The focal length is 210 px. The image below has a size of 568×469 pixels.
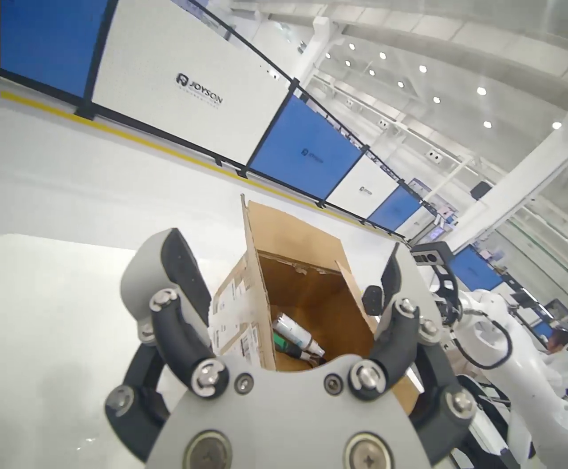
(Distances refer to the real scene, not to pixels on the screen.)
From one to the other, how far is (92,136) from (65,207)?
0.844 m

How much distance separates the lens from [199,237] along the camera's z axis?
150.1 cm

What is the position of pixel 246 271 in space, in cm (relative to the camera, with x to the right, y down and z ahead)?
(-7.0, 5.9, 34.1)

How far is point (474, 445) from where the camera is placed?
1.170 meters

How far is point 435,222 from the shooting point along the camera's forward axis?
6111mm

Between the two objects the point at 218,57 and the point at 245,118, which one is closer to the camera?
the point at 218,57

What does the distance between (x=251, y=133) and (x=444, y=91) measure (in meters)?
8.322

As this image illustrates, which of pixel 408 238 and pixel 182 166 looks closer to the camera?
pixel 182 166

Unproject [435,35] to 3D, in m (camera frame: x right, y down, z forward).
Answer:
(4.262, -5.854, 5.640)

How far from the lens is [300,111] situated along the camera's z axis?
2361 millimetres

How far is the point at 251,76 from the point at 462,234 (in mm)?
7619

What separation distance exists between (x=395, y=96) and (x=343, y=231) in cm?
774.7

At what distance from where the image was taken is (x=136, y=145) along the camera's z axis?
1.768 metres

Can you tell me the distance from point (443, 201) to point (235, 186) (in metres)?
7.449

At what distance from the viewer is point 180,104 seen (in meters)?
1.883

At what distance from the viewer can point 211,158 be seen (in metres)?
2.472

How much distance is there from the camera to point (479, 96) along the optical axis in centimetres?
629.5

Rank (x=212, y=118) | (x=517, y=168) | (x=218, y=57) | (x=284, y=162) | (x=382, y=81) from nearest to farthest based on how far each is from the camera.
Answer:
(x=218, y=57) → (x=212, y=118) → (x=284, y=162) → (x=517, y=168) → (x=382, y=81)

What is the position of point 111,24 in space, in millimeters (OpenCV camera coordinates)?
(-1271, -1491, 1332)

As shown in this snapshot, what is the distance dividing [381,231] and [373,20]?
7.112 metres

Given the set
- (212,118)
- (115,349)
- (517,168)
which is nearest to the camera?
(115,349)

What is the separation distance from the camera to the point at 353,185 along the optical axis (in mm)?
3634
